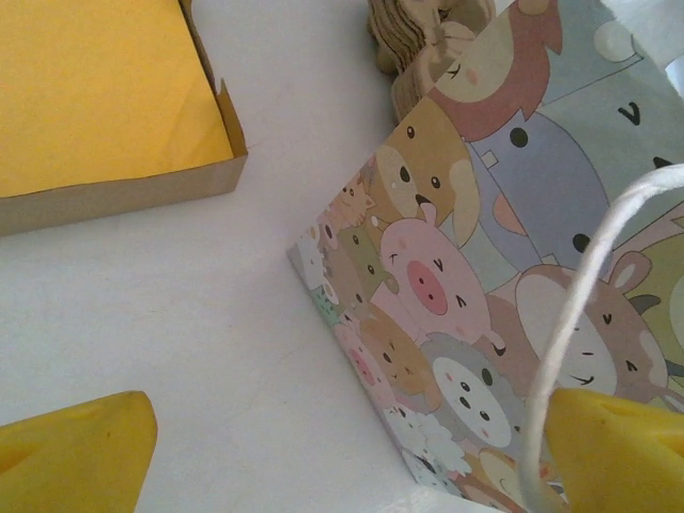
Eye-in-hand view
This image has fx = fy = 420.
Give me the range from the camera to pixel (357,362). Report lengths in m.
I'd estimate 0.307 m.
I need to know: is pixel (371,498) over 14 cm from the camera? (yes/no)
yes
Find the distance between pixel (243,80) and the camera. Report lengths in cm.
The depth is 35.5 cm.
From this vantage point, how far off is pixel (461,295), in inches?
About 7.1 in from the camera.
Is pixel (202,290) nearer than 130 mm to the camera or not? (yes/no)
no
